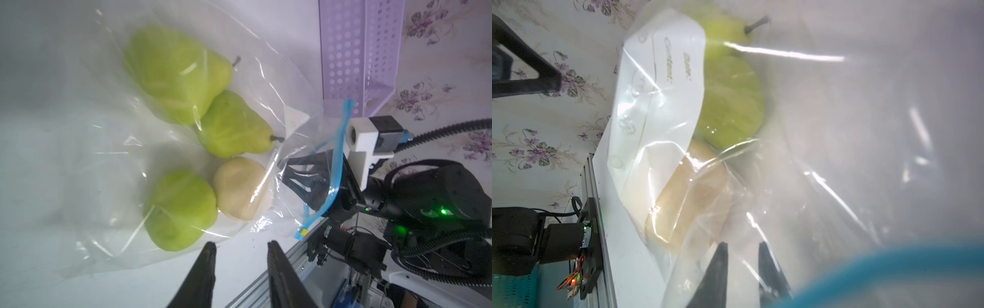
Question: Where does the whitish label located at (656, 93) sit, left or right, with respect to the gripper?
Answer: left

